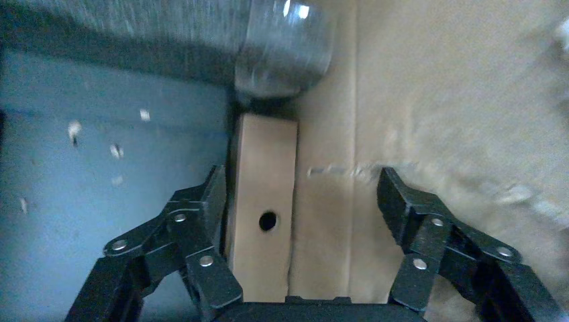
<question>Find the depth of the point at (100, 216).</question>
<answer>Around 24.1cm.</answer>
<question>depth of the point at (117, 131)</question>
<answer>Roughly 24.3cm from the viewpoint.</answer>
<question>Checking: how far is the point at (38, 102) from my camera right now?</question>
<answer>I'd estimate 21.7cm.</answer>
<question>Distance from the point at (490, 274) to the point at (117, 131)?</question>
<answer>Somewhere around 26.3cm.</answer>
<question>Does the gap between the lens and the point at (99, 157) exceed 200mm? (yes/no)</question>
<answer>Yes.</answer>
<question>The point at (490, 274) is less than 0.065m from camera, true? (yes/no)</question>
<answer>No.</answer>
